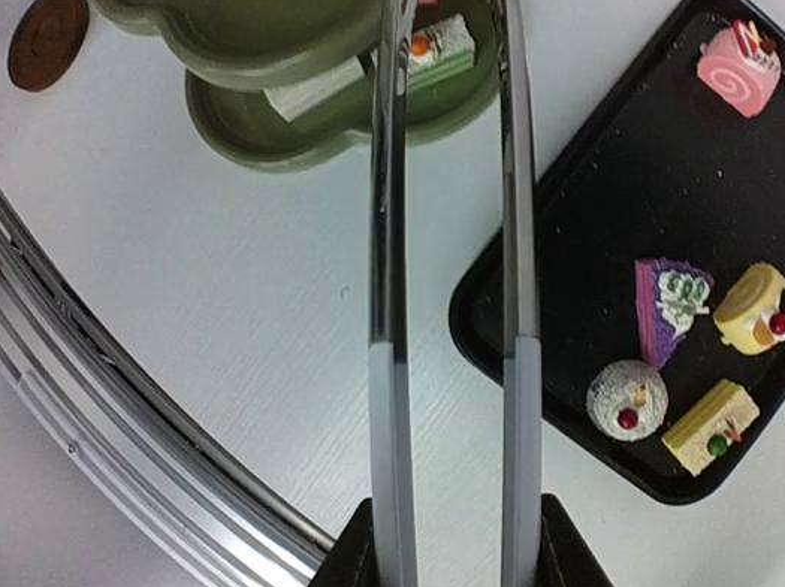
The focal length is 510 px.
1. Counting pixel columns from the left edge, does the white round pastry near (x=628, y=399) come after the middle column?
yes
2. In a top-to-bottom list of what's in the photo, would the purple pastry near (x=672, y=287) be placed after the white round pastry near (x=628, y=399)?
no
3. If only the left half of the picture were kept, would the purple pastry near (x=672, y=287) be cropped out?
yes
